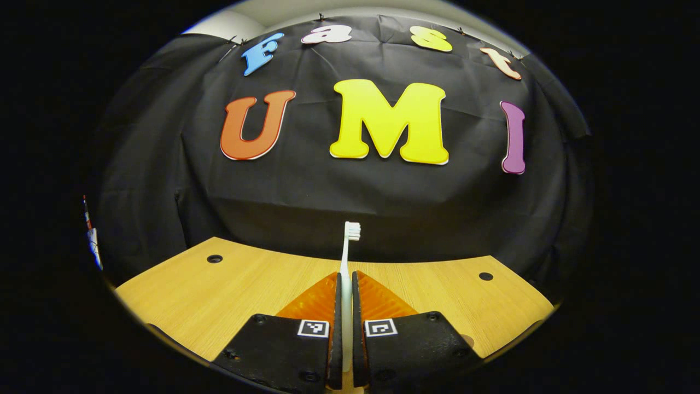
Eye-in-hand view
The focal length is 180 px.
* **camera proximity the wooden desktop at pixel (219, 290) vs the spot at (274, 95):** The wooden desktop at pixel (219, 290).
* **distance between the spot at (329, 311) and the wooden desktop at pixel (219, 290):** 36.3 centimetres.
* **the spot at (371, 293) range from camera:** 10.5 centimetres.
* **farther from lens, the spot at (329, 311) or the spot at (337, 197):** The spot at (337, 197).
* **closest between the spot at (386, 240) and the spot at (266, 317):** The spot at (266, 317).
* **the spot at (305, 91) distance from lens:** 43.9 centimetres.
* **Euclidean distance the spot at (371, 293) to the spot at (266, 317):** 7.2 centimetres.
